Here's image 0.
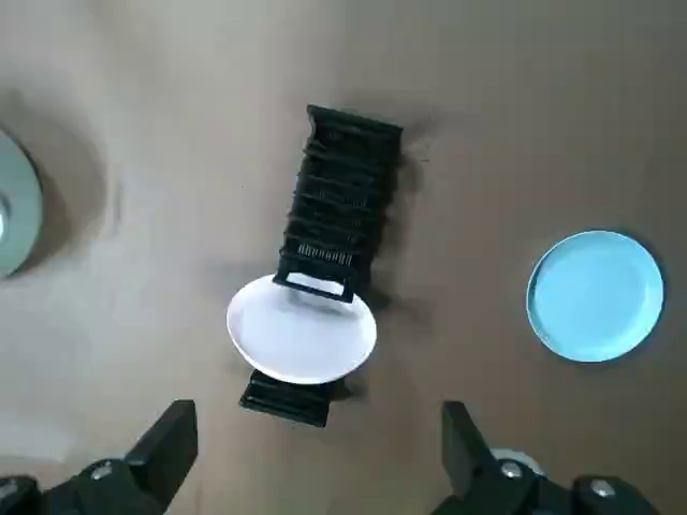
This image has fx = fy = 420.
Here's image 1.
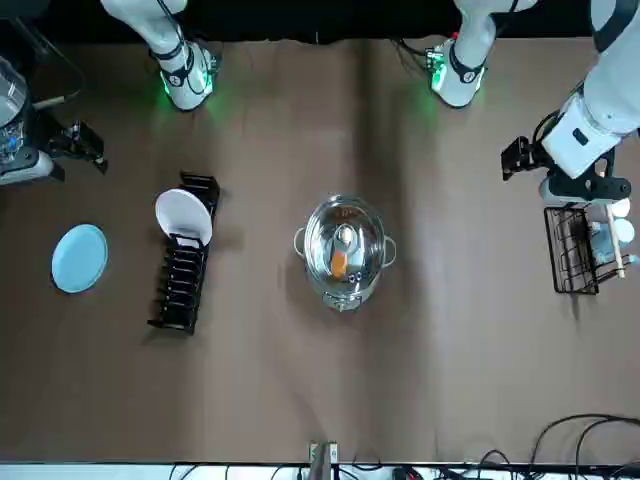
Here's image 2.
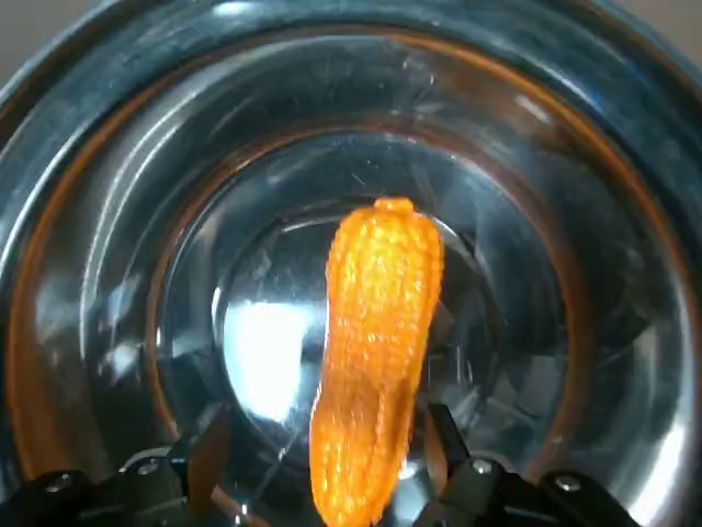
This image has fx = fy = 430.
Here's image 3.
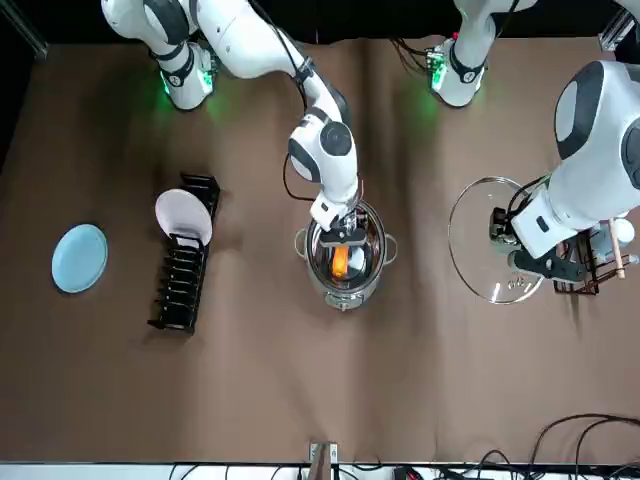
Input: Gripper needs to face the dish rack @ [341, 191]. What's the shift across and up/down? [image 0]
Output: Move 0.1 inches right and 3.9 inches up.
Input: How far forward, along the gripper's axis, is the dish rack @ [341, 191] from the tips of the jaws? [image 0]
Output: Approximately 16.3 inches.
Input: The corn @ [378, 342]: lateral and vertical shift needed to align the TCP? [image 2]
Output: 0.7 inches right and 1.0 inches up should do it.
